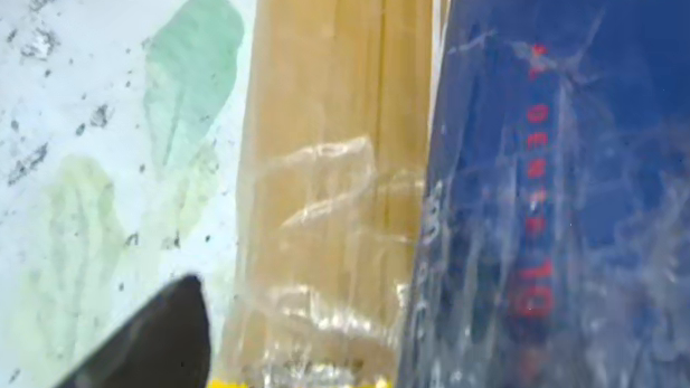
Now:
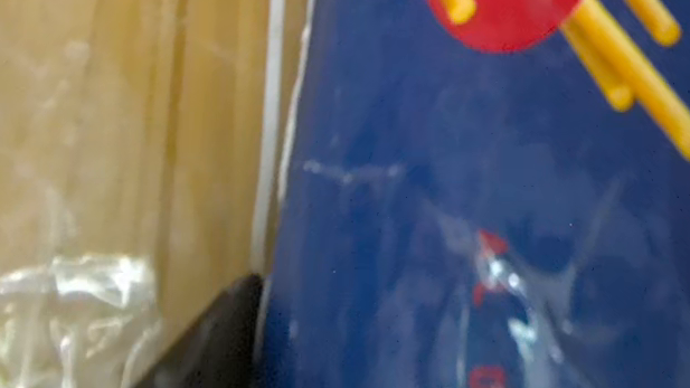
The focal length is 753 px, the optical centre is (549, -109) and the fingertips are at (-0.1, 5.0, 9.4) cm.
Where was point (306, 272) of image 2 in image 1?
[449, 101]
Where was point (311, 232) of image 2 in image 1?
[451, 81]
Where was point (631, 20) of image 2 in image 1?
out of view
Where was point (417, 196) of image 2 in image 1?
[500, 38]
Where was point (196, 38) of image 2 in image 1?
[392, 20]
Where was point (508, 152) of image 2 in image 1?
[547, 6]
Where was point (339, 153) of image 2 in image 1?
[464, 37]
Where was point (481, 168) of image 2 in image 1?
[533, 17]
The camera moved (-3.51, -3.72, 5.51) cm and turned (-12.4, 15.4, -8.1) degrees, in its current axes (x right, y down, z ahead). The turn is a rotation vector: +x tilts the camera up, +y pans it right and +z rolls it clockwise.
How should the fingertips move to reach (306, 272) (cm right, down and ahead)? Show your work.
In image 1: (449, 101)
Lens distortion: small
Corrected for the turn = (449, 101) rotated by (12.4, -15.4, 8.1) degrees = (218, -89)
Parallax in y = -89 - 272 = -361 px
Pixels from centre = -89 - (-109) = 20 px
Depth = (focal length * move down - pixels from centre * move ahead) / parallax = (753 * (-3.72) - 20 * 5.51) / (-361) = (-2801.16 - 110.2) / (-361) = -2911.36 / (-361) = 8.1 cm
Right of the camera ≈ -2.6 cm
Down from the camera ≈ 3.8 cm
From the fingertips = (right, down, depth) - fingertips = (-2.6, 3.8, 8.1) - (-0.1, 5.0, 9.4) = (-2.5, -1.2, -1.3) cm
Would closing now pinch that exact spot? maybe
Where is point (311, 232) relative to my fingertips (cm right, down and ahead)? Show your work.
In image 1: (451, 81)
Lens distortion: small
Corrected for the turn = (451, 81) rotated by (12.4, -15.4, 8.1) degrees = (222, -109)
Parallax in y = -109 - 232 = -341 px
Pixels from centre = -109 - (-109) = 0 px
Depth = (focal length * move down - pixels from centre * move ahead) / parallax = (753 * (-3.72) - 0 * 5.51) / (-341) = (-2801.16 - 0) / (-341) = -2801.16 / (-341) = 8.2 cm
Right of the camera ≈ -2.6 cm
Down from the camera ≈ 3.5 cm
From the fingertips = (right, down, depth) - fingertips = (-2.6, 3.5, 8.2) - (-0.1, 5.0, 9.4) = (-2.5, -1.5, -1.2) cm
Would closing now pinch that exact spot? no
